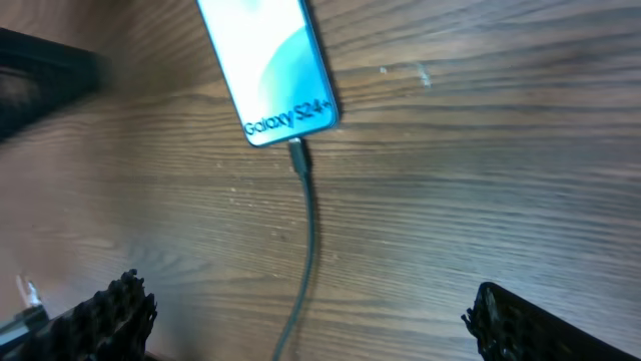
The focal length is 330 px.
Lining the jaws up with the phone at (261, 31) requires a translation of 34 mm left and 71 mm up.
In the pointing direction, the distance still to close between the jaws and the phone is 139 mm.
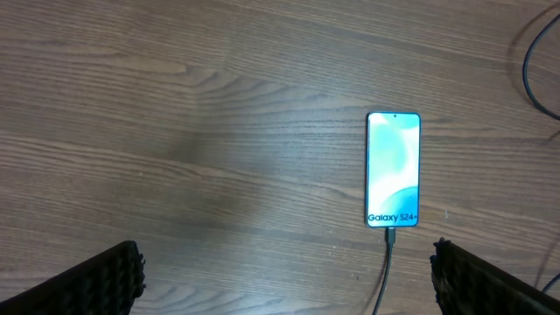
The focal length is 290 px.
In the pointing direction, the distance still to close between the jaws and the phone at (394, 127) is 295 mm.
